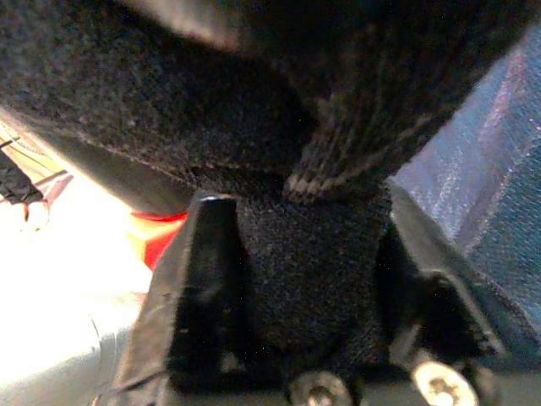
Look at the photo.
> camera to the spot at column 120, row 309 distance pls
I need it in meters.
0.292
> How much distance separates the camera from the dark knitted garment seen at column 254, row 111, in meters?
0.053
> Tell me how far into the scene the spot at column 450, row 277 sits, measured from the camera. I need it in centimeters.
5.8
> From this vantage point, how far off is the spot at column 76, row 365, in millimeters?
240
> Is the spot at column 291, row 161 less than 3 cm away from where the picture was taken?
No
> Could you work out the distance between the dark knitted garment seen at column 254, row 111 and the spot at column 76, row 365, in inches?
10.4
